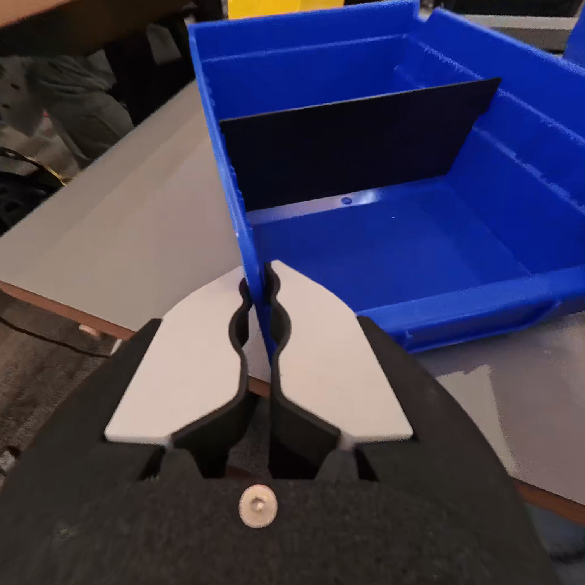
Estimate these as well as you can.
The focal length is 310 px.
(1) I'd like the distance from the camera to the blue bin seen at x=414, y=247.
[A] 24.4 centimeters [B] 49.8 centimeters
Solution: A
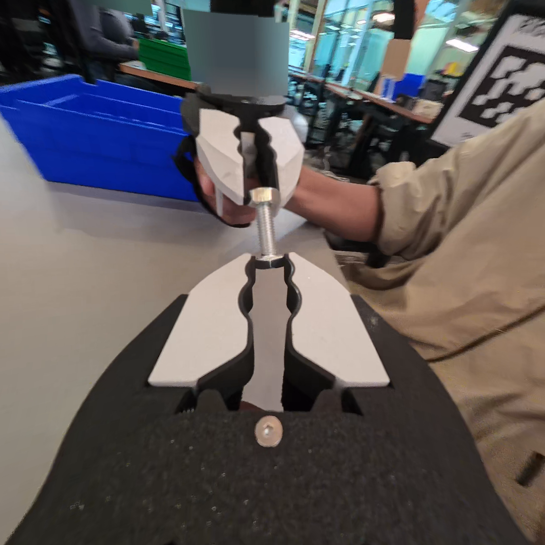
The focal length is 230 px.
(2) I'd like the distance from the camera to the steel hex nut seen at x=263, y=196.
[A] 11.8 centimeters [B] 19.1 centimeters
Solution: A
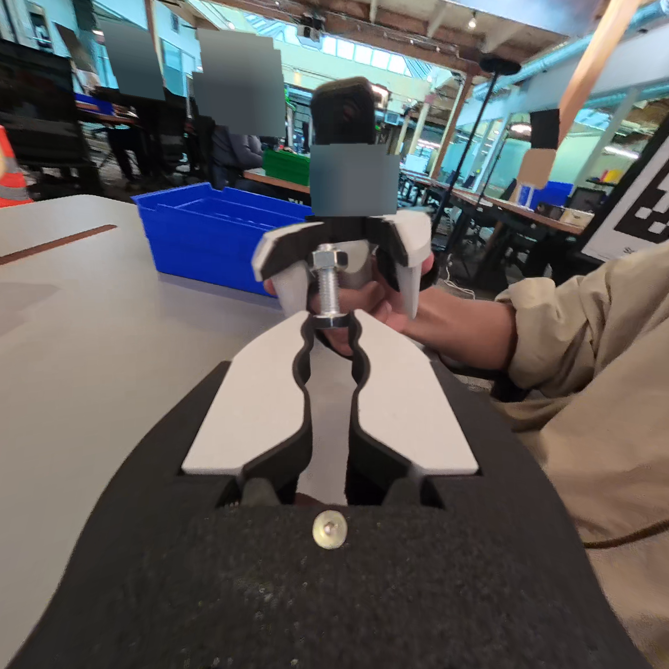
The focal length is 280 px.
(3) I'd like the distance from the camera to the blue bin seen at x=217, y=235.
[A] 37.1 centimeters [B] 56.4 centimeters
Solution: A
